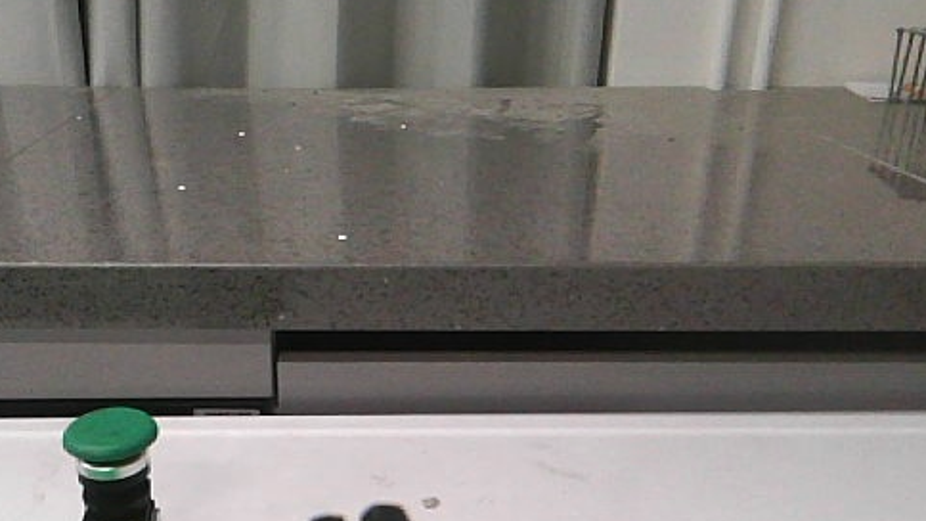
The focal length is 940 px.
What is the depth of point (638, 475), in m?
0.511
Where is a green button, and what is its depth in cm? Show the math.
Location: (113, 433)
Endpoints: (64, 434), (155, 434)
Apparent size = 155 − 64 = 91 px
Real size ≈ 3.8 cm
Distance from the camera = focal length × real size ÷ apparent size = 940 × 3.8 ÷ 91 = 39.3 cm
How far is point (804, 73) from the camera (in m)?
1.085
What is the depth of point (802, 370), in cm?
56.9
